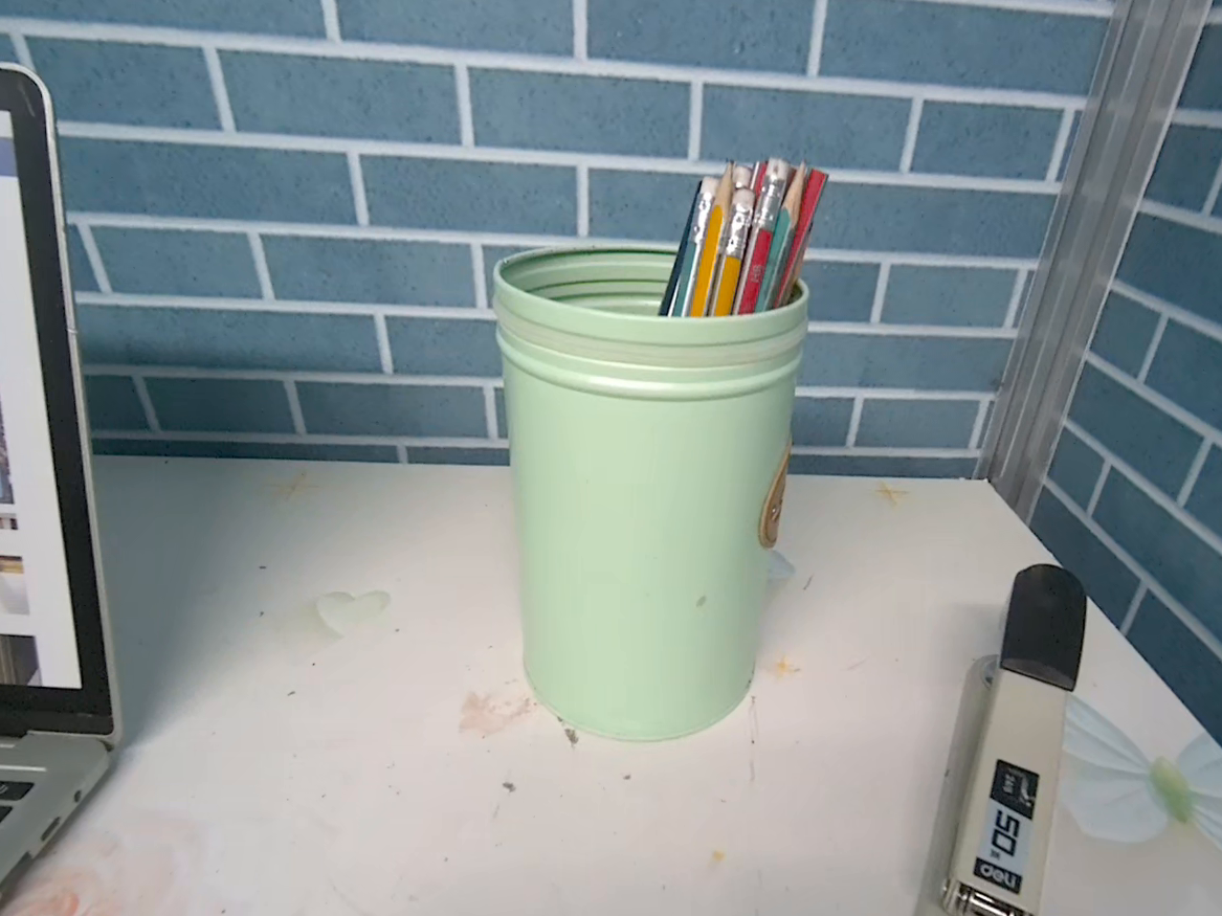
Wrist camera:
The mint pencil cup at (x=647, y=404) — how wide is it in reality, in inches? 3.9 inches
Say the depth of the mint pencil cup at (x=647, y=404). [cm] 22.0 centimeters
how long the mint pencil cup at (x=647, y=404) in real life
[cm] 19.0 centimeters
